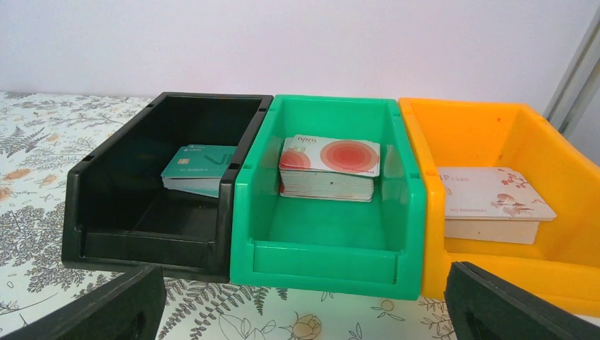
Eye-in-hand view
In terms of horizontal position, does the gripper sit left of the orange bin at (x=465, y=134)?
yes
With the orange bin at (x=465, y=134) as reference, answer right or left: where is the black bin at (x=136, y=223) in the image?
left
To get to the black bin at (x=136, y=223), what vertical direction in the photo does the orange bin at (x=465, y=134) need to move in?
down
